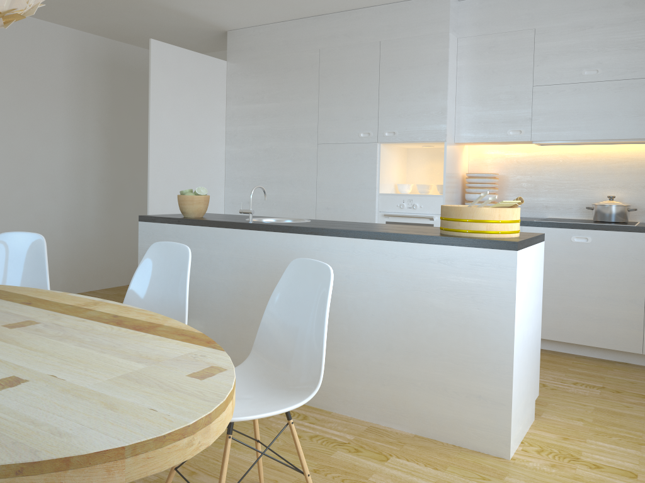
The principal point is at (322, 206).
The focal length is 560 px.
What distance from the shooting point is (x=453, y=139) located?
14.9 ft

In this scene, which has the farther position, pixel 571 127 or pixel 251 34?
pixel 251 34

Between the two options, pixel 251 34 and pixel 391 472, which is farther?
pixel 251 34

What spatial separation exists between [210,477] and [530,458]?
4.50ft

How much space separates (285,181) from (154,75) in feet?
4.86

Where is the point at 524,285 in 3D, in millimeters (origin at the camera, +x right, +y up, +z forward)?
(911, -359, 2517)

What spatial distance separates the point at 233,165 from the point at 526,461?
3.92 metres

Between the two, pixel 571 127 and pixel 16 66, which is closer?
pixel 571 127

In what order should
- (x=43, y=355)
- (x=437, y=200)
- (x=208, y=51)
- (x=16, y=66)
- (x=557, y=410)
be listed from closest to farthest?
(x=43, y=355), (x=557, y=410), (x=437, y=200), (x=16, y=66), (x=208, y=51)

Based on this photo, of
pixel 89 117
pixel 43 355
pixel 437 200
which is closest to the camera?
pixel 43 355

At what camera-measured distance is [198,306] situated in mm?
3378

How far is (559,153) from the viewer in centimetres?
450

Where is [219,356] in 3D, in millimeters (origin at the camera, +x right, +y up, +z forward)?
(-263, -383, 1421)

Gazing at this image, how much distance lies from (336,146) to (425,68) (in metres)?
1.02

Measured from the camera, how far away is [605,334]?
3.82 m

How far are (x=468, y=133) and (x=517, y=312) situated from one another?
236 centimetres

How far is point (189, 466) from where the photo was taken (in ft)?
7.52

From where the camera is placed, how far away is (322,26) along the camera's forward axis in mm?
4977

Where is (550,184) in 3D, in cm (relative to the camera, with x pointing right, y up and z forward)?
(186, 18, 454)

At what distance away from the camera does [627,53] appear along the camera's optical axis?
3898 mm

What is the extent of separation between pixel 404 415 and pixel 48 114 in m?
4.55

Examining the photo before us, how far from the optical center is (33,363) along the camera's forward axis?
1330 mm

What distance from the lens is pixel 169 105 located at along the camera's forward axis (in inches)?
196
